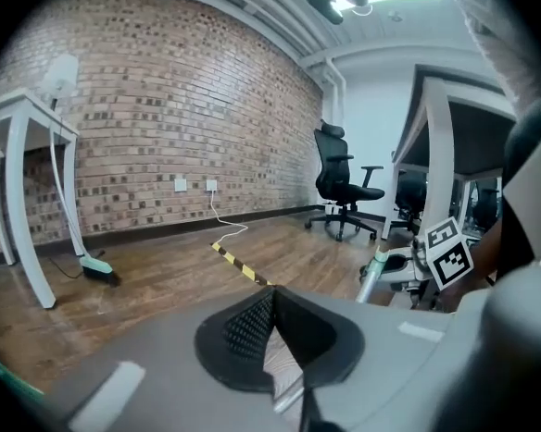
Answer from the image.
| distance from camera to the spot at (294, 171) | 76.1 in |
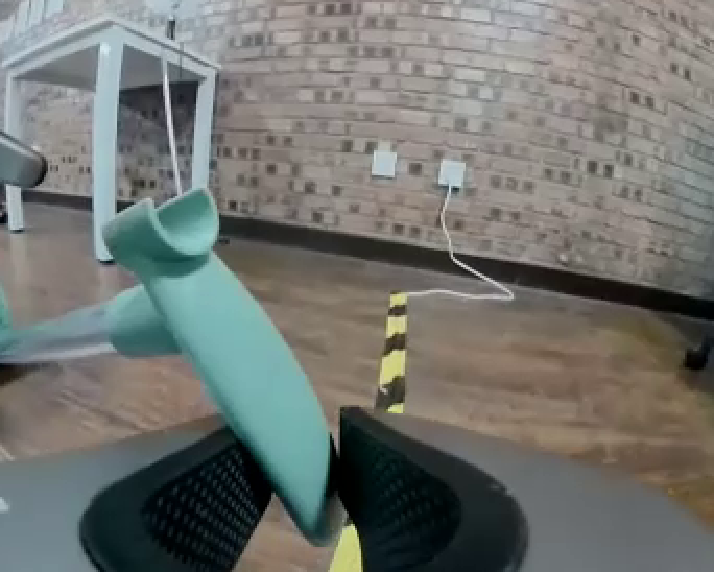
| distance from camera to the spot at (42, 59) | 24.4 in |
